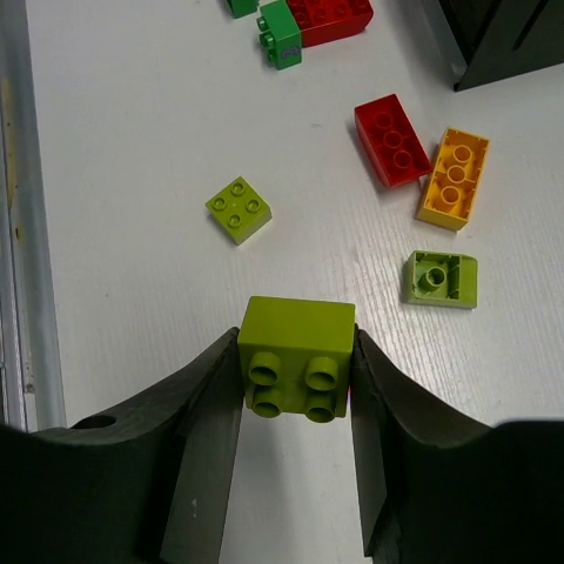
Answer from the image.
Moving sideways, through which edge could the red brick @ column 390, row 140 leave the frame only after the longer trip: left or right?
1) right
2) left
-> 2)
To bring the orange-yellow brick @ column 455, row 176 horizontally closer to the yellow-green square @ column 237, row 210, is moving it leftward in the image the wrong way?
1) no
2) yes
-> 1)
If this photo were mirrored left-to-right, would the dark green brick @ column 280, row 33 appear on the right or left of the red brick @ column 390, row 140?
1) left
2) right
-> 2)
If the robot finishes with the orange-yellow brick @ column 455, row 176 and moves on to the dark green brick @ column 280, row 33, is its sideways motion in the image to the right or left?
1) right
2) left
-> 2)
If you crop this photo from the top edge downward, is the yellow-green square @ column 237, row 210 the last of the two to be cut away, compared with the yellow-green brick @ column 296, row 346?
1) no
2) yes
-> 1)
